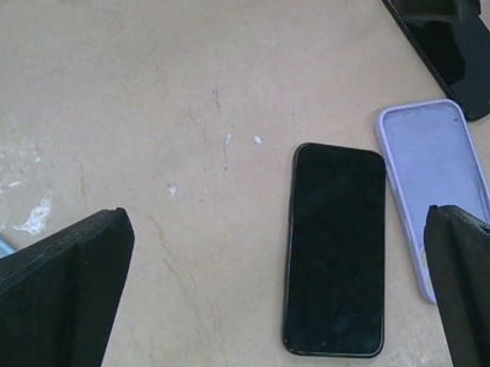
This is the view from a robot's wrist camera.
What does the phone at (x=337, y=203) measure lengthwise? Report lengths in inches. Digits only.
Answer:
5.7
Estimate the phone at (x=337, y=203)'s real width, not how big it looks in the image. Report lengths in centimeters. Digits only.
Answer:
6.9
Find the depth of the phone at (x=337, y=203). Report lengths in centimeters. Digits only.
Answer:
38.1
